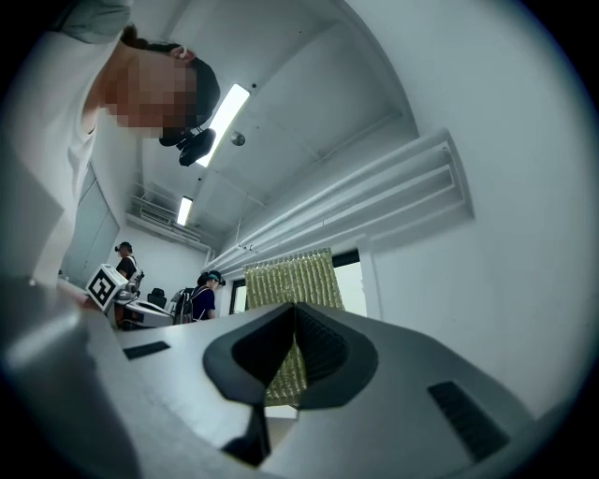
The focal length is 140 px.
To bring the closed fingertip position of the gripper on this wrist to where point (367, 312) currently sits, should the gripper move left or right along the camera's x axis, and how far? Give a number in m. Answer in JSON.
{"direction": "right", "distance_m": 0.584}

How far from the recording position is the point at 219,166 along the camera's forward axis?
2.253 m

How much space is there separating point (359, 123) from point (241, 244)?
2.474 meters

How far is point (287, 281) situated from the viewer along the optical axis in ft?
0.402

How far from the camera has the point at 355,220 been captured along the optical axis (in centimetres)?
144.7

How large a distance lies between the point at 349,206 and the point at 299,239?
0.837 meters

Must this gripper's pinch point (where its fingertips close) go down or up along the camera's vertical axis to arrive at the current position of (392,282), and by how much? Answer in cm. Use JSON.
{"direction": "down", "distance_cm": 32.9}

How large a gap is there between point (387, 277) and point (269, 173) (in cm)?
240.4

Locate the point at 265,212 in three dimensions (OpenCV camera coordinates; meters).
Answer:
(-0.677, -0.461, 2.834)

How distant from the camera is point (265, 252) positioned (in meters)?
2.295

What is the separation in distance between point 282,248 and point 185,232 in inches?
136.42

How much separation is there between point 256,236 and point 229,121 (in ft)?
4.590

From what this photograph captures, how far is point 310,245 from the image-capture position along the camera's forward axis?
5.947 ft

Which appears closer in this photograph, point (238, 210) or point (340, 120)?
point (340, 120)

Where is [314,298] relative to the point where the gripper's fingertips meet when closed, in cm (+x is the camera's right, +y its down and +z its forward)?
(2.1, 0.2, 0.9)

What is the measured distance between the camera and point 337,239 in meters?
1.548

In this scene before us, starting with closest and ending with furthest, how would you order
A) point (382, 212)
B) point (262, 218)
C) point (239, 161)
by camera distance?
point (382, 212), point (239, 161), point (262, 218)

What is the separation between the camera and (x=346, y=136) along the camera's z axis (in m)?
1.771

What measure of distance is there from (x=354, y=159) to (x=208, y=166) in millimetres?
2005

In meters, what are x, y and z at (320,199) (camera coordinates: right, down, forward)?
(0.193, -0.308, 1.192)

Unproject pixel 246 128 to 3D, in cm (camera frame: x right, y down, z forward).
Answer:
(-75.8, -156.8, 171.5)

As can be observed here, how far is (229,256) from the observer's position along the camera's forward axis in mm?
2552

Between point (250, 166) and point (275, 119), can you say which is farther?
point (250, 166)

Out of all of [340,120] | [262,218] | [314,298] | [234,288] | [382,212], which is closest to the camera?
[314,298]

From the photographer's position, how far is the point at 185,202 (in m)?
2.323

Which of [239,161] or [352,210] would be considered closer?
[352,210]

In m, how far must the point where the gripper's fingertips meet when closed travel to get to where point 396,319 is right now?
1.226
